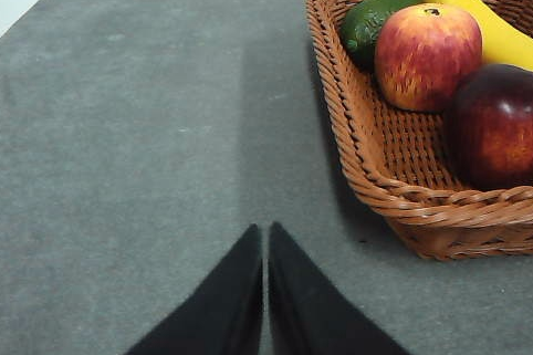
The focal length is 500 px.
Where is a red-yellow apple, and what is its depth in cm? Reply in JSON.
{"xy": [428, 48], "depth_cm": 31.6}
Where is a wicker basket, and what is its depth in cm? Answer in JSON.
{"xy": [392, 153], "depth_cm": 31.7}
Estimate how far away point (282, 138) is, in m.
0.356
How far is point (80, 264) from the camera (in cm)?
27.1
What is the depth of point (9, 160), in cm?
35.3
